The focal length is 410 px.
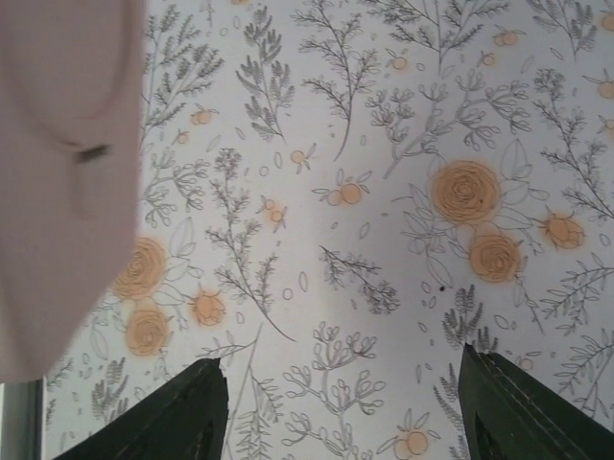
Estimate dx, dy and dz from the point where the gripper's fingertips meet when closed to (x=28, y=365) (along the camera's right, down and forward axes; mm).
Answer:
(-66, -8, -8)

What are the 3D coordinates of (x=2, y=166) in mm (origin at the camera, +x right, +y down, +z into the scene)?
(-52, -11, 75)

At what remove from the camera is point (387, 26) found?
271 millimetres

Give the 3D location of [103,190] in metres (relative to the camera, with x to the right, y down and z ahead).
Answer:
(-0.054, -0.011, 0.114)

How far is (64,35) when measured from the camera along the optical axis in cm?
8.6

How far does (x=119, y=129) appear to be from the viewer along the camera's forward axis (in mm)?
118

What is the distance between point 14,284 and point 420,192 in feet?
0.649

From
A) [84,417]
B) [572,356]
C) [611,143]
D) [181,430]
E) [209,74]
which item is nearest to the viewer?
[181,430]

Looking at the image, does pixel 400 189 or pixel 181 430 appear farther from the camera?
pixel 400 189

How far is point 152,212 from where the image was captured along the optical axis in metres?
0.272

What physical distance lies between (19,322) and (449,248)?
19.3cm

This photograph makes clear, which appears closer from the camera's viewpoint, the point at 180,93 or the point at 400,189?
the point at 400,189

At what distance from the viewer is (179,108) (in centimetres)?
29.0

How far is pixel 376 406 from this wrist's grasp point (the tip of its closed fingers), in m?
0.130

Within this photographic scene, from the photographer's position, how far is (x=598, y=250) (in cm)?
20.3

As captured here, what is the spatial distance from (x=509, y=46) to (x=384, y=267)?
161 millimetres

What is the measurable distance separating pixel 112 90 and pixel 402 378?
18.0cm

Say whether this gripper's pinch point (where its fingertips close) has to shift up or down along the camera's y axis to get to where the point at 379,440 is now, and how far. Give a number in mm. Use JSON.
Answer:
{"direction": "down", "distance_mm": 72}

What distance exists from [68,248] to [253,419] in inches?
6.22

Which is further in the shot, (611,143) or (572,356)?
(611,143)

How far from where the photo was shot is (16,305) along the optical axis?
8.2cm

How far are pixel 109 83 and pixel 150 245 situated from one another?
17.1 centimetres

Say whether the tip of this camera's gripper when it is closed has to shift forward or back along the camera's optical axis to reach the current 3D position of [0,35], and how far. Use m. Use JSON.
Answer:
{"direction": "back", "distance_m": 0.024}

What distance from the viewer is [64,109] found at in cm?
9.0

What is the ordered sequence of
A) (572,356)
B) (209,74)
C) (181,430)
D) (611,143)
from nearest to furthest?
(181,430)
(572,356)
(611,143)
(209,74)

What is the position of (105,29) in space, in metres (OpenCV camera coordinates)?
(-0.047, -0.047, 0.101)

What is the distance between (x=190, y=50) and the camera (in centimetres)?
30.2
